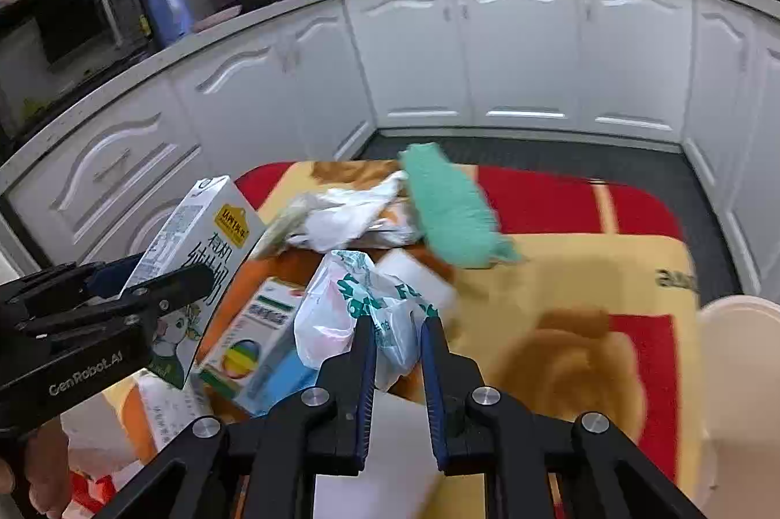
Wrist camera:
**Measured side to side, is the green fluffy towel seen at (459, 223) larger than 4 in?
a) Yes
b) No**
b)

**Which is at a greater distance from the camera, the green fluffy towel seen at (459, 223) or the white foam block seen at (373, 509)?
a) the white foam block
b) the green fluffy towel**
b)

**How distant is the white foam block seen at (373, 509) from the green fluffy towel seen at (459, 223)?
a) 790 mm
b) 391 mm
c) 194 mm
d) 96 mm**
c)

